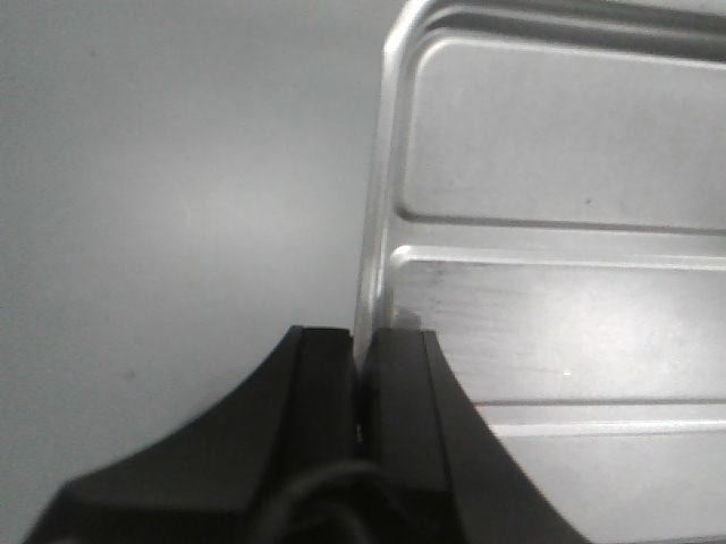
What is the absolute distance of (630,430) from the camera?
155mm

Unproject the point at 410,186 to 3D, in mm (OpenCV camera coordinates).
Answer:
(15, -15, 136)

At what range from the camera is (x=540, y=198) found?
14.4 cm

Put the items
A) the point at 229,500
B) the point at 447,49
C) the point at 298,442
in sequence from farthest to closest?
1. the point at 447,49
2. the point at 298,442
3. the point at 229,500

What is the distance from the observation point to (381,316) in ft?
0.442

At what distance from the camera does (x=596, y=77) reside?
0.465ft

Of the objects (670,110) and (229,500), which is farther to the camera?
(670,110)

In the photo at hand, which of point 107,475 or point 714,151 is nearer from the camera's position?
point 107,475

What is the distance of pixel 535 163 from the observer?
0.142m

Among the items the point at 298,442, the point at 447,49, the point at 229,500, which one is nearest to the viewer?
the point at 229,500

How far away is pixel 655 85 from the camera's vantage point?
0.476 ft

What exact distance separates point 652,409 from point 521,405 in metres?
0.039

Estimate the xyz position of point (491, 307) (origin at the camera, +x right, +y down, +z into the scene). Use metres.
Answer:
(0.036, 0.016, 0.144)

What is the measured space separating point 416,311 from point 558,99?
64 mm

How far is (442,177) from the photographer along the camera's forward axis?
0.451 feet

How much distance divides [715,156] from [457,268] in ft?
0.250

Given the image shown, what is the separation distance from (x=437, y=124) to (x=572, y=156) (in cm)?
3.7

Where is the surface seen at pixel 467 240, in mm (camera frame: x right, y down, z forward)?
(30, -2, 141)

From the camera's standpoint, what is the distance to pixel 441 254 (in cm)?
13.9

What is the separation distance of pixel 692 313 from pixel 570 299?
37mm

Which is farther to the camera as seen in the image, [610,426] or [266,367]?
[610,426]

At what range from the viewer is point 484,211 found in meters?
0.141

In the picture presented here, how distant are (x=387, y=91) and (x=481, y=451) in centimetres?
8.3
